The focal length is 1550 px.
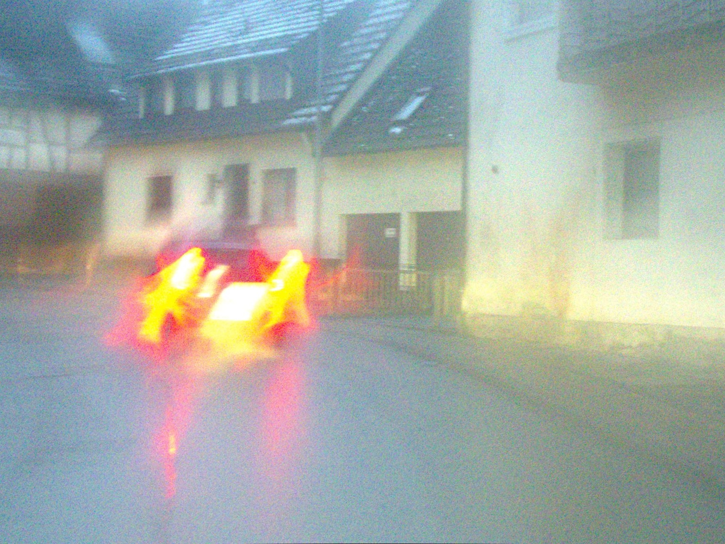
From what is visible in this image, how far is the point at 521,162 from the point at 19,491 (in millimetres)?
13776

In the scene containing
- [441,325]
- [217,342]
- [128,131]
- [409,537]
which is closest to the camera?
[409,537]

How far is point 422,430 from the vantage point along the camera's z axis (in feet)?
41.2

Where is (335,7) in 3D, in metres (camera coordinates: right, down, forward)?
(-0.66, -6.57, 38.74)

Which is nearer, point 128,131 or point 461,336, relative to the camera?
point 461,336

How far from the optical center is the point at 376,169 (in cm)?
3416

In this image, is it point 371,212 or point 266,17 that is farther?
point 266,17

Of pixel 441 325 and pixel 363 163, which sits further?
pixel 363 163

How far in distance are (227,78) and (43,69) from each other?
792 cm

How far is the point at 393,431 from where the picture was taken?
12.5 meters

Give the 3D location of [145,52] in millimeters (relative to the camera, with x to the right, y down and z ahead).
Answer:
(-6741, -6772, 48241)

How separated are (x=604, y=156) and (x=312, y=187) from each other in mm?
16778

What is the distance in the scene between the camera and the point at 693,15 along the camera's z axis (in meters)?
16.6

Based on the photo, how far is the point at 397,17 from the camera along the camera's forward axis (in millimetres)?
36732

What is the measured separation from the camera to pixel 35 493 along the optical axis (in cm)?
940

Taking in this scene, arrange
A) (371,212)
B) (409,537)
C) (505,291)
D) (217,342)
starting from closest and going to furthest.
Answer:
(409,537), (217,342), (505,291), (371,212)

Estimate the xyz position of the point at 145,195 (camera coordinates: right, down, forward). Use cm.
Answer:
(-593, -208, 4250)

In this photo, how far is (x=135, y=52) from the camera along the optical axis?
48.2m

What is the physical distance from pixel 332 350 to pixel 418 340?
1.76m

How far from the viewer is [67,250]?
4478 centimetres

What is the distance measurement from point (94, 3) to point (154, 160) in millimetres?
8806

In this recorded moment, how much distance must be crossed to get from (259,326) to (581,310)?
13.8 ft

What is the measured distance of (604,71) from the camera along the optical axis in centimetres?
1828
